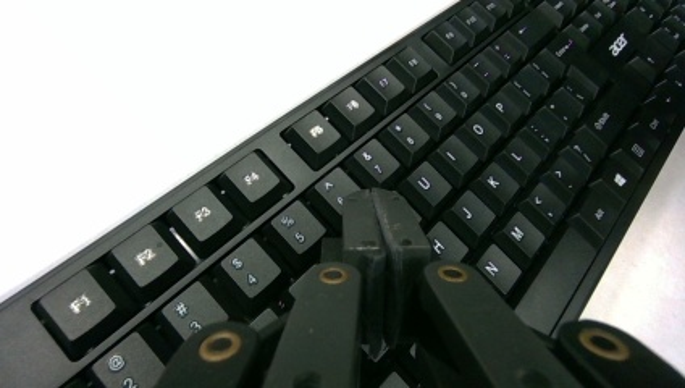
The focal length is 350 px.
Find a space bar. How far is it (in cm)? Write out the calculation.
Position in the image: (545, 299)
Endpoints: (541, 270), (574, 292)
Apparent size = sqrt((574 - 541)^2 + (292 - 270)^2) = 40 px
Actual size ≈ 1.5 cm
Distance = focal length * actual size / apparent size = 350 * 1.5 / 40 = 13.1 cm
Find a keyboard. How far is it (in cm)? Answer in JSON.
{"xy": [508, 118], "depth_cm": 15.0}
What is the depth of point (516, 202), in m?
0.141
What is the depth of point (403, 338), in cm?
8.0
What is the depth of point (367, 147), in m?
0.128
